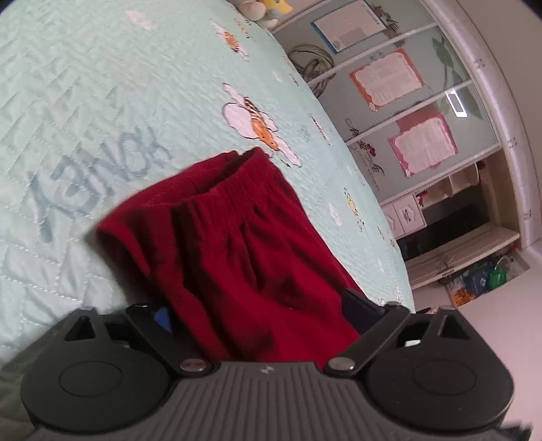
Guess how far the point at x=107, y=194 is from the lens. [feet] 0.4
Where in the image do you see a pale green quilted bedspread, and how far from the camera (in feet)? x=85, y=85, 0.4 feet
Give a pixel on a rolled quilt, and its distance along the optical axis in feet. not in this picture
